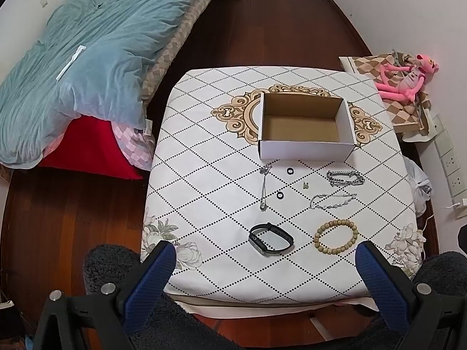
[INFO] object width the black wristband seen at x=275, y=229: 7 cm.
[INFO] farther of the box seen at x=299, y=126 and the blue duvet seen at x=124, y=17: The blue duvet.
